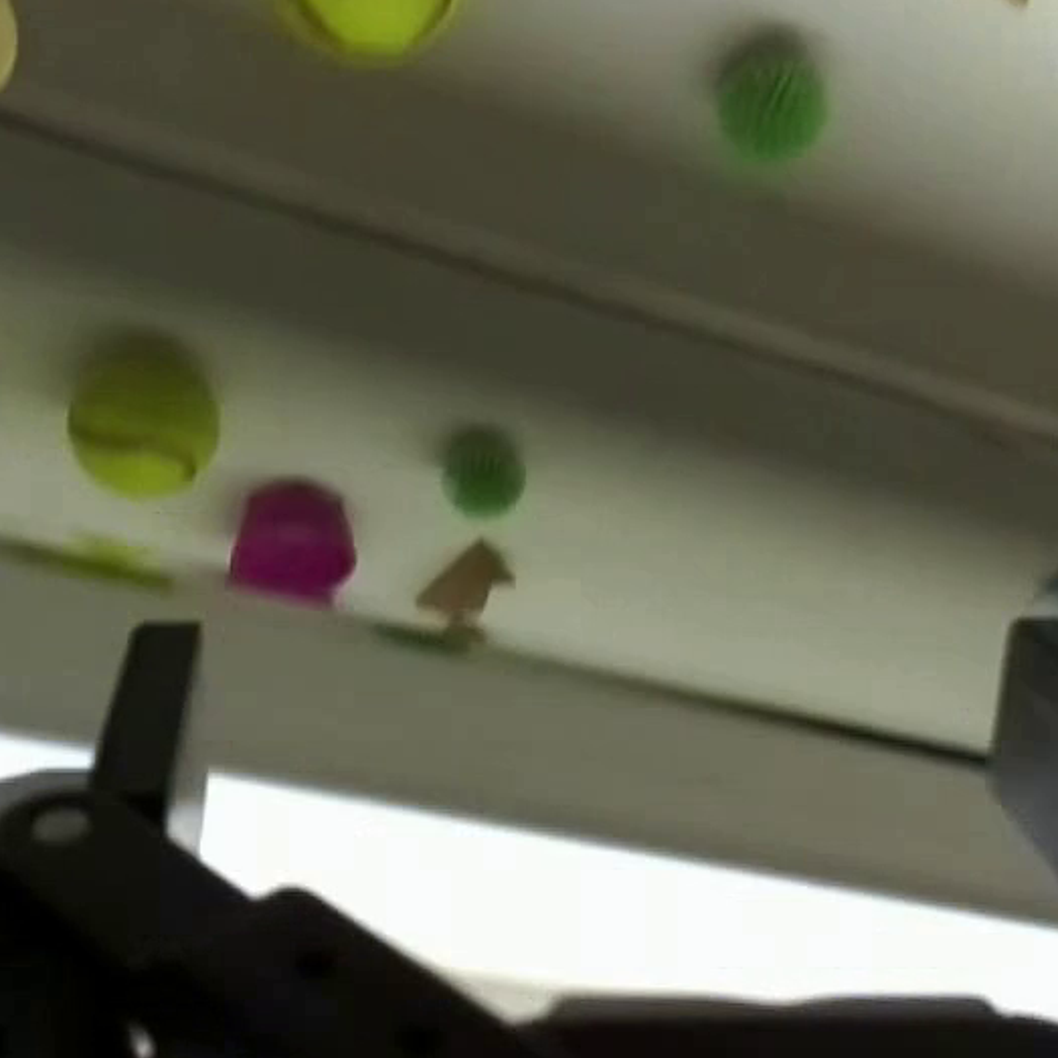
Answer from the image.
To bring the green spiky ball to the middle of the view, should the viewport pan right or left?
Answer:
Right
Would the green spiky ball mostly fit inside a crop of the image's right half?
Answer:
Yes
